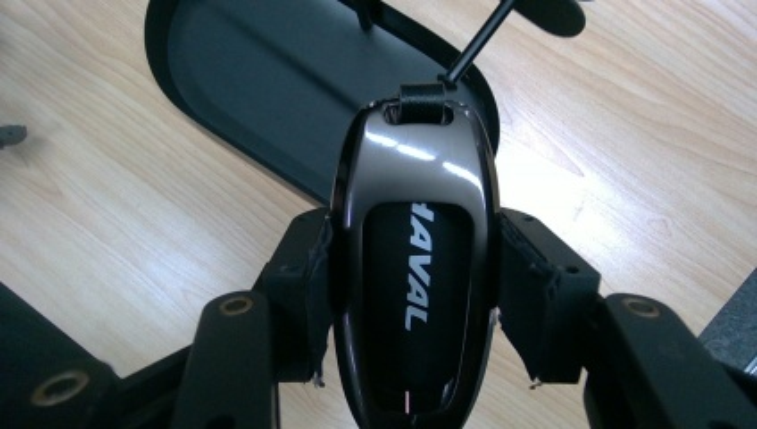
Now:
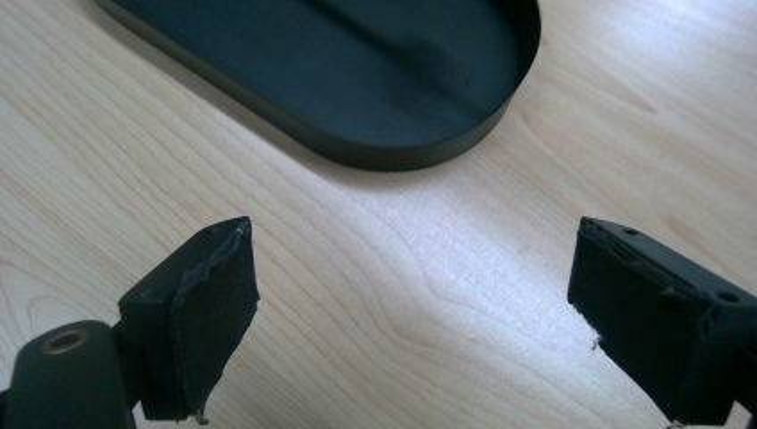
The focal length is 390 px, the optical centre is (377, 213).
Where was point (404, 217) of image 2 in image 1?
hidden
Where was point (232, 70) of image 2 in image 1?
[291, 158]
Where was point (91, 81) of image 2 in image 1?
[201, 171]
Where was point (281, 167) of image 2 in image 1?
hidden
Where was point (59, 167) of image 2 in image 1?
[199, 233]
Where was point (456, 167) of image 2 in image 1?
hidden
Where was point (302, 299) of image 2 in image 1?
hidden
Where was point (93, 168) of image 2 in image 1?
[219, 233]
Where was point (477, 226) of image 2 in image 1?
hidden
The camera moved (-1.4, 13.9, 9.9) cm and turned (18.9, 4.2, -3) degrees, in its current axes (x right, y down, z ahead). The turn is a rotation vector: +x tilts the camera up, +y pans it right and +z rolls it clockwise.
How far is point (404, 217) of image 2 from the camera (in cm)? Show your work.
In image 1: hidden, so can't triangulate
Depth ≈ 19.7 cm
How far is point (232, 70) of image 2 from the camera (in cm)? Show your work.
In image 1: (291, 158)
Lens distortion: small
Without the rotation = (291, 158) rotated by (-18.9, -4.2, 3) degrees = (259, 283)
Parallax in y = 283 − 70 = 213 px
Pixels from centre = 283 − 213 = 70 px
Depth = (focal length × move down − pixels from centre × move ahead) ÷ parallax = (390 × 13.9 − 70 × 9.9) ÷ 213 = (5421 − 693) ÷ 213 = 4728 ÷ 213 = 22.2 cm
